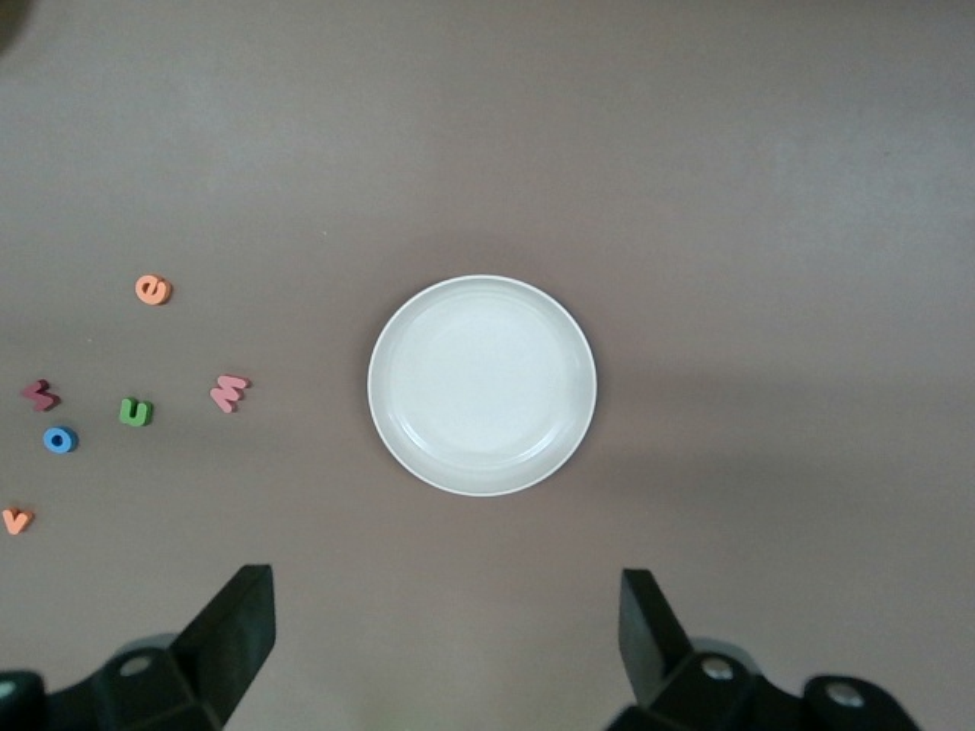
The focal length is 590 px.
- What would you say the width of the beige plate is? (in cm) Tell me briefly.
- Around 20.0 cm across.
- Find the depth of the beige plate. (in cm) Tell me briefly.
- Around 53.2 cm.
